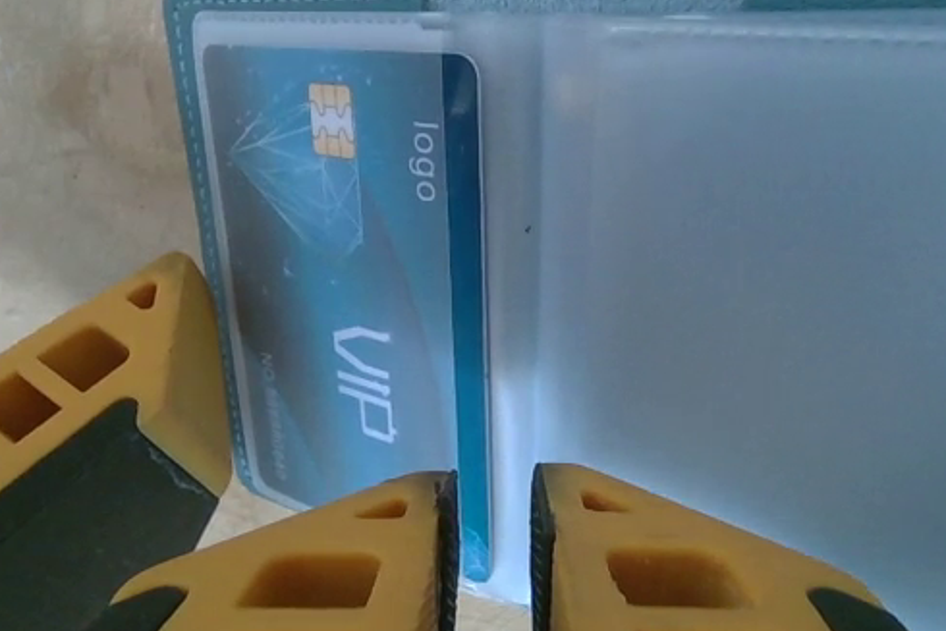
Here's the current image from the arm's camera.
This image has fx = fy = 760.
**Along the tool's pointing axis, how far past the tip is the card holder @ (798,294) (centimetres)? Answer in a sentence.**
Counting only the direction the gripper points, the card holder @ (798,294) is ahead of the jaw tips by 0.8 centimetres.

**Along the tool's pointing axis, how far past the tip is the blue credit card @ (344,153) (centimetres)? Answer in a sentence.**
Counting only the direction the gripper points, the blue credit card @ (344,153) is ahead of the jaw tips by 3.9 centimetres.

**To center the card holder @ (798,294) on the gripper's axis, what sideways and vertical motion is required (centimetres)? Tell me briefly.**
The gripper should go 3.5 centimetres right and 2.5 centimetres up.

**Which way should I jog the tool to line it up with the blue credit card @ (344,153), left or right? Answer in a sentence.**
Relative to the gripper, the blue credit card @ (344,153) is on the left.

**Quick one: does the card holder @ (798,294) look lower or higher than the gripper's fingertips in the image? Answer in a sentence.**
The card holder @ (798,294) is higher in the image.

